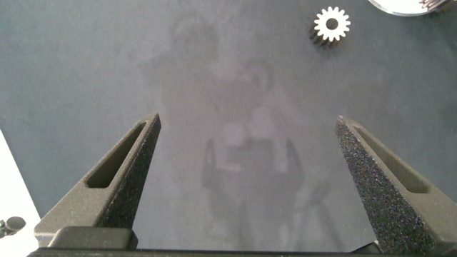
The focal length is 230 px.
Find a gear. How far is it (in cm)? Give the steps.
Location: (330, 24)
Opposite edges: (315, 20), (345, 34)
Size in the image = √((345 - 315)² + (34 - 20)²) = 33 px
Actual size ≈ 4.0 cm
Depth = focal length × actual size / size in the image = 230 × 4.0 / 33 = 27.9 cm
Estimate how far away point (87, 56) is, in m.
0.328
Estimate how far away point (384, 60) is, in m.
0.298
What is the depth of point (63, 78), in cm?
33.1
